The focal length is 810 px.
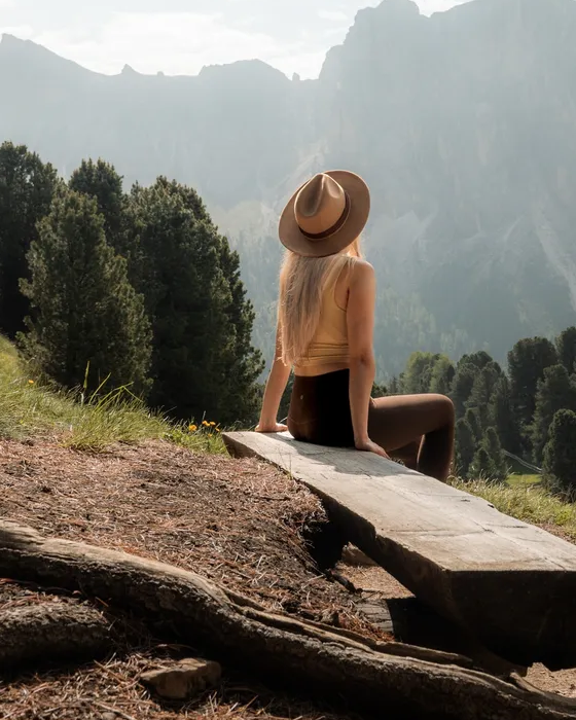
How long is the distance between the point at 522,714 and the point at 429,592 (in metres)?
0.60

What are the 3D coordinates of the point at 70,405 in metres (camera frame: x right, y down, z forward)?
(-2.16, 0.44, 8.48)

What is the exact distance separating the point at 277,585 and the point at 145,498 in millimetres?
1087

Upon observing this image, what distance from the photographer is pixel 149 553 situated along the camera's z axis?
150 inches

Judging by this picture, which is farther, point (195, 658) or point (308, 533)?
point (308, 533)

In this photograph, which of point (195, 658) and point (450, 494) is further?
point (450, 494)

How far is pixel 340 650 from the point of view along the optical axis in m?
3.20

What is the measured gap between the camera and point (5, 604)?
10.1 feet

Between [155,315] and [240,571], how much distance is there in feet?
103

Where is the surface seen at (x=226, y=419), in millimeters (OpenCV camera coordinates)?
(-2451, 2407, 34240)

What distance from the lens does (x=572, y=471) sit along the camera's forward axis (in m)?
72.5

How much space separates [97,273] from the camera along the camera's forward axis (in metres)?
26.2

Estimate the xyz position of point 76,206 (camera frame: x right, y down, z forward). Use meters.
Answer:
(-6.89, -5.11, 27.23)

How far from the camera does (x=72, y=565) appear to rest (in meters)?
3.32

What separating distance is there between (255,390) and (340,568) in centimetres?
3039

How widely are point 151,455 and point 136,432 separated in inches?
57.6

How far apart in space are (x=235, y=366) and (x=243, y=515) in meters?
30.5

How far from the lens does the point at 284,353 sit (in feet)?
21.1

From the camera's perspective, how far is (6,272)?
4510cm

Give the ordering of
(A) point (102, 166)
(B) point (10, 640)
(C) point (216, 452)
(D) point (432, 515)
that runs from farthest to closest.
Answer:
(A) point (102, 166) > (C) point (216, 452) > (D) point (432, 515) > (B) point (10, 640)

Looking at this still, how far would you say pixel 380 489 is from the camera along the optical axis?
4.81 metres

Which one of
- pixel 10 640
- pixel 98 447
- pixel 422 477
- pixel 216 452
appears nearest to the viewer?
pixel 10 640

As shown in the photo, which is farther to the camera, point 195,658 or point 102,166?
point 102,166
